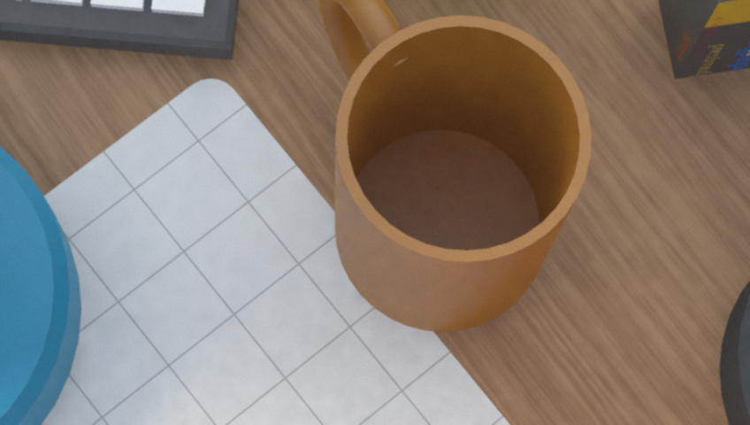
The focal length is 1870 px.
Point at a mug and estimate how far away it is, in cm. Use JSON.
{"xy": [449, 161], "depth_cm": 58.4}
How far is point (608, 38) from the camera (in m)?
0.600
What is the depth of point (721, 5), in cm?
53.1
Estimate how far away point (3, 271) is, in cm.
54.1
